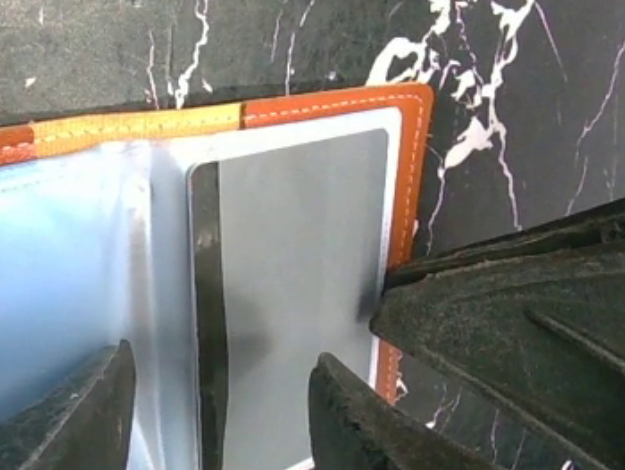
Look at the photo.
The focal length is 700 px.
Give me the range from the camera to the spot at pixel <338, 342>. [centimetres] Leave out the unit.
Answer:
18.8
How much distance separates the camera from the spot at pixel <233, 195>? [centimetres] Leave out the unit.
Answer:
15.2
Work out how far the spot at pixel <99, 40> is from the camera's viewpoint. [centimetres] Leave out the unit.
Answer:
12.6
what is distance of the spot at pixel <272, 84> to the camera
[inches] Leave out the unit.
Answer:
6.1
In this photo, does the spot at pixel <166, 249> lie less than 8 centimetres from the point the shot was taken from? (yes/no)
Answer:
No.
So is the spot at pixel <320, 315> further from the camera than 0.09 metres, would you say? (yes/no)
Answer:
Yes.
